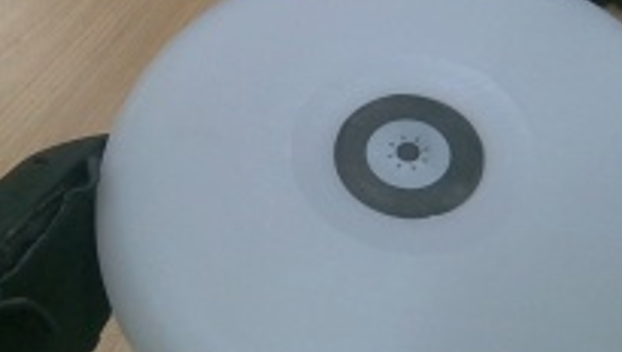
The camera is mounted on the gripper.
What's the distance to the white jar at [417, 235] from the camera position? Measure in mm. 72 mm
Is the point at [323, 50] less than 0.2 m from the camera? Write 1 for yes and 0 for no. 1
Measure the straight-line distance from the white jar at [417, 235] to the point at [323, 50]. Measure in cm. 2.9 cm
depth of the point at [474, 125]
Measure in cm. 7.9 cm
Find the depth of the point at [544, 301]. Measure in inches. 2.7 in
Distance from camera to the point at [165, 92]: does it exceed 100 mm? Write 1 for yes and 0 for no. 0
